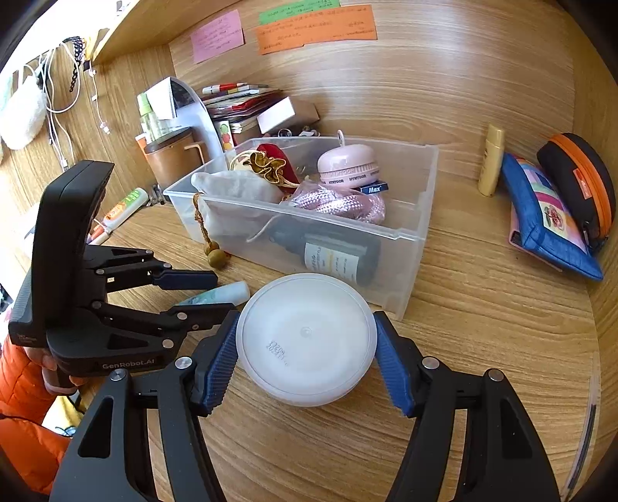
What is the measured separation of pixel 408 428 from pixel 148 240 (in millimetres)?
376

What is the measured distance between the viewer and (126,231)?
34.0 centimetres

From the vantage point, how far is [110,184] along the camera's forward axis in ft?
1.202

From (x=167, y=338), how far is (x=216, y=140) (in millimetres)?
332

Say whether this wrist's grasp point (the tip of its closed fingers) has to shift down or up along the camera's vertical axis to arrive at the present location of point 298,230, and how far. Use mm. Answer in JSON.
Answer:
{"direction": "up", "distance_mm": 53}

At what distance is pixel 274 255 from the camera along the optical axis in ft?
0.651

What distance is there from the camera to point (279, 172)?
0.215m

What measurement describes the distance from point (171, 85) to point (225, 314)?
33.2 cm

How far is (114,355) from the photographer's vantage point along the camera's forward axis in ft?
0.284

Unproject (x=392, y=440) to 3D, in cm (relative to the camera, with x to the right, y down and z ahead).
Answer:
(5.0, 10.7, 10.0)

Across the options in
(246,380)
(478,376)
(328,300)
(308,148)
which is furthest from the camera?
(308,148)

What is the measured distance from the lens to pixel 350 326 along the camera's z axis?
0.100m

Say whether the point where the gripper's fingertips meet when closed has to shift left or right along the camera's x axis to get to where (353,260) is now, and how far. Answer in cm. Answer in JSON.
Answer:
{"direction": "right", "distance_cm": 3.0}

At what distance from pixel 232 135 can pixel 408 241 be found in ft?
1.097

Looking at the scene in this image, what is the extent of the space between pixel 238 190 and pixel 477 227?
0.257 meters

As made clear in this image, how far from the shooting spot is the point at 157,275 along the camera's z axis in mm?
170

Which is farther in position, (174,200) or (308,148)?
(308,148)

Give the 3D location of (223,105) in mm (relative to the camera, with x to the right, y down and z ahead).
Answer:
(-127, -231, 298)

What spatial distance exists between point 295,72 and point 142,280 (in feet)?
1.267

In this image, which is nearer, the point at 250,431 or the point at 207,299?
the point at 250,431

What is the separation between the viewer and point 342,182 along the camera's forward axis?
212 millimetres

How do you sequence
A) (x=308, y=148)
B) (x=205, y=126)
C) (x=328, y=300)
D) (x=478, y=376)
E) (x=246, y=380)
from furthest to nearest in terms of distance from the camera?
(x=205, y=126) > (x=308, y=148) > (x=246, y=380) > (x=328, y=300) > (x=478, y=376)

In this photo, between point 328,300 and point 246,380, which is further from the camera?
point 246,380

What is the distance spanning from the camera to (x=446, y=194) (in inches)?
10.71

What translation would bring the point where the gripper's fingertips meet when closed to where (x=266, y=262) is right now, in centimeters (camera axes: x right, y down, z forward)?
(-3.6, -3.1, 8.4)

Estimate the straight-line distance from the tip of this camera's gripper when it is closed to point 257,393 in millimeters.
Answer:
64

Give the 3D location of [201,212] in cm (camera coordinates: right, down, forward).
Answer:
(-9.7, -4.0, 20.6)
